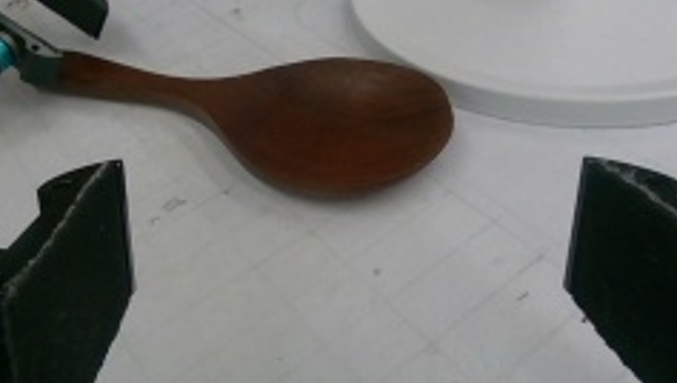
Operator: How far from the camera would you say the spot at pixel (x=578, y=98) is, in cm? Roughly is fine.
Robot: 24
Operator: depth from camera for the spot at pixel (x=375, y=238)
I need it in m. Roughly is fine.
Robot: 0.21
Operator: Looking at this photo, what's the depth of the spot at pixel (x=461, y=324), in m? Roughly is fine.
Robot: 0.19
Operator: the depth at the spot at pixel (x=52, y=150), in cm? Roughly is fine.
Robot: 26
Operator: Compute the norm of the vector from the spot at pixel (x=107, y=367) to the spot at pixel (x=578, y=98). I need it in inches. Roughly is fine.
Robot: 7
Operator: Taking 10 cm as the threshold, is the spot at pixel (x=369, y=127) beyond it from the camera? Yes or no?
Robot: yes
